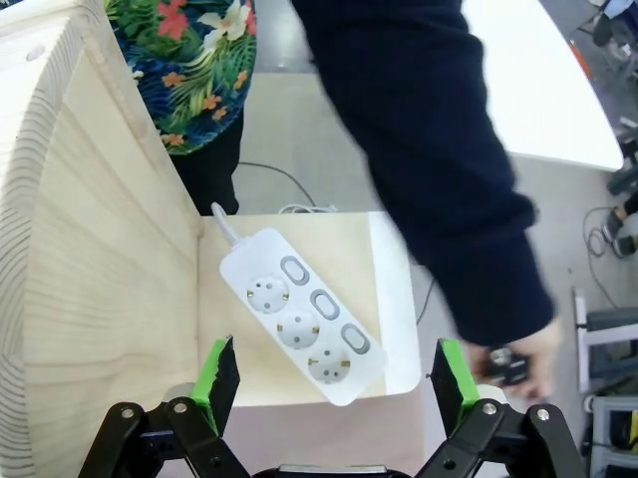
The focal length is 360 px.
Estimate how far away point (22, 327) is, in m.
0.080
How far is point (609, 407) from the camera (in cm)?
115.2
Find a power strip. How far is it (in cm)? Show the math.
Pixel: (297, 309)
Endpoints: (239, 242), (366, 388)
Size in pixels = √((366 − 239)² + (388 − 242)²) = 194 px
Physical size ≈ 17.9 cm
Distance = focal length × physical size / size in pixels = 360 × 17.9 / 194 = 33.2 cm
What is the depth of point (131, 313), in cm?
17.5
